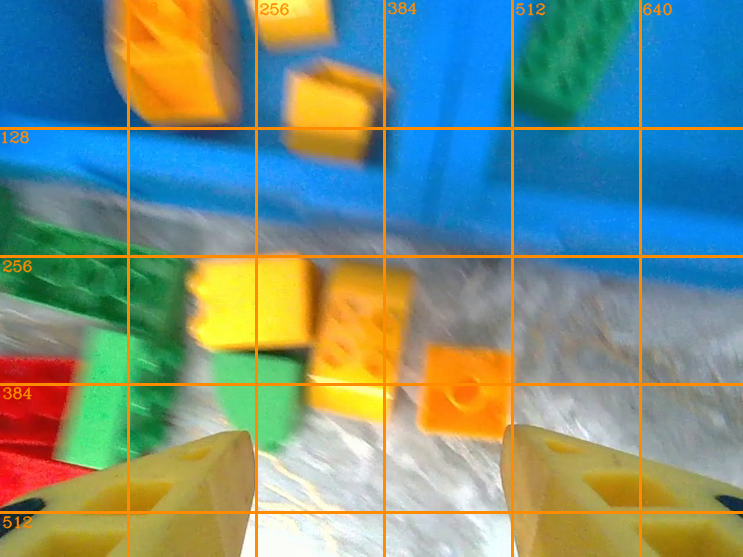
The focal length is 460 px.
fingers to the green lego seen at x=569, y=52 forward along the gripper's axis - 5.1 in
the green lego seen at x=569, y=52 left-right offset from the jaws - 3.0 in to the right
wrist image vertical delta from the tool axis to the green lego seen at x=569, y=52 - 3.0 in up
